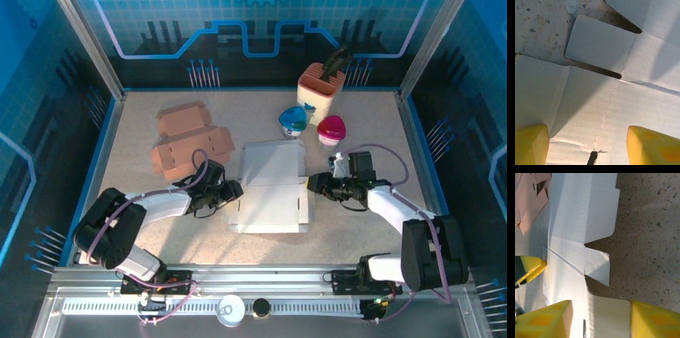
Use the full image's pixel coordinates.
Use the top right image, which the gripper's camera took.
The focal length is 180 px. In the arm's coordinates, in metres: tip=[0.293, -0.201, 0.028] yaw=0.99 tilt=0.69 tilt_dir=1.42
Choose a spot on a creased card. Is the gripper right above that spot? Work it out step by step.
Creased card: pixel (660, 101)
Going straight down, the gripper lands at: (577, 128)
Gap right in the picture ≈ 0.052 m
Gap up in the picture ≈ 0.008 m
Picture right, in the arm's axes = (cos(yaw), sin(yaw)) = (cos(0.99), sin(0.99)) = (0.549, 0.836)
Picture up, in the arm's axes = (-sin(yaw), cos(yaw)) = (-0.836, 0.549)
Move = gap right × picture right + gap up × picture up = 0.052 × (0.549, 0.836) + 0.008 × (-0.836, 0.549) = (0.022, 0.048) m
Goal = tip + move = (0.293, -0.201) + (0.022, 0.048) = (0.315, -0.153) m
Length of the move = √(0.022² + 0.048²) = 0.053 m
Lined up (within 0.02 m)? 0.053 ≥ 0.02, so no
